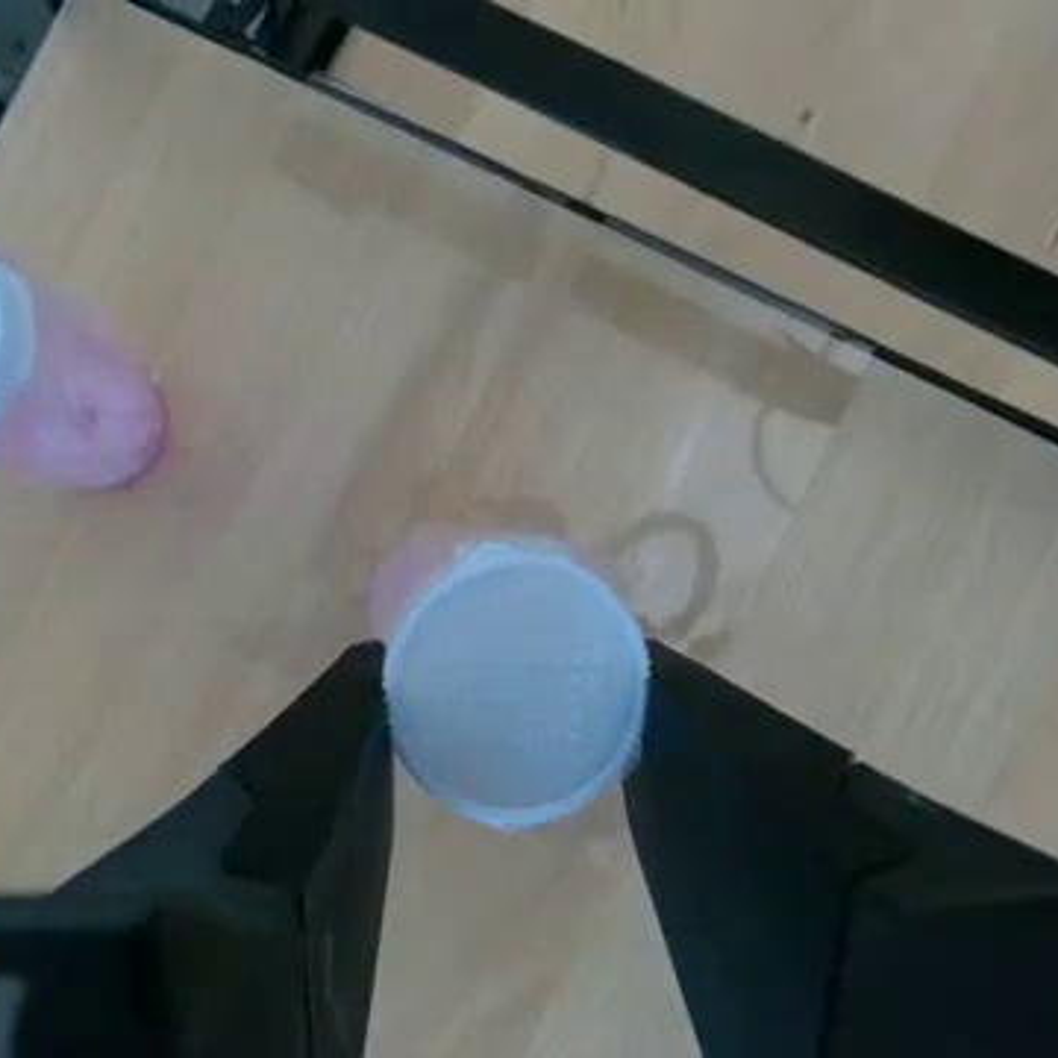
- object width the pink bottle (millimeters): 25
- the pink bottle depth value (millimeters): 87
